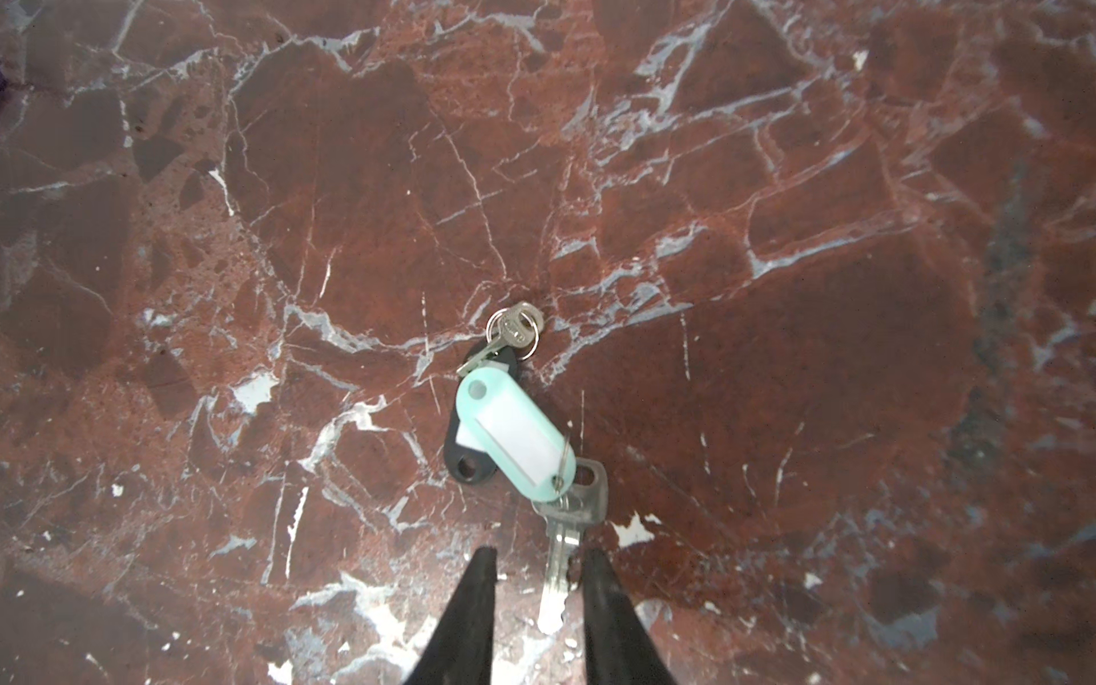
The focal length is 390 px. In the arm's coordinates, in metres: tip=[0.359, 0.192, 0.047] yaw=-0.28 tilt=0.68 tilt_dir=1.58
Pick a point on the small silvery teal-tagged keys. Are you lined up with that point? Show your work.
Small silvery teal-tagged keys: at (515, 442)
Where the gripper would land if lowered straight down: (553, 526)
Gap right in the picture ≈ -0.011 m
Gap up in the picture ≈ 0.026 m
Picture right, in the arm's axes = (cos(yaw), sin(yaw)) = (cos(-0.28), sin(-0.28)) = (0.961, -0.276)
Picture up, in the arm's axes = (-sin(yaw), cos(yaw)) = (0.276, 0.961)
Move = gap right · picture right + gap up · picture up = -0.011 · (0.961, -0.276) + 0.026 · (0.276, 0.961) = (-0.003, 0.028) m
Goal = tip + move = (0.359, 0.192) + (-0.003, 0.028) = (0.356, 0.220) m
Length of the move = √((-0.003)² + 0.028²) = 0.028 m
Lined up (within 0.02 m)? 0.028 ≥ 0.02, so no
